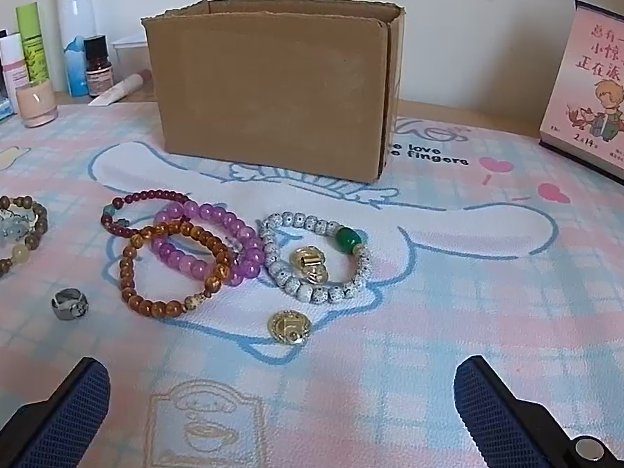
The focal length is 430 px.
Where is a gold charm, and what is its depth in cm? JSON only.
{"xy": [289, 327], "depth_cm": 19.3}
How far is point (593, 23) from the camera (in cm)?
29.1
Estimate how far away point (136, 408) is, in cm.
15.6
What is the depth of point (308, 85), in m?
0.26
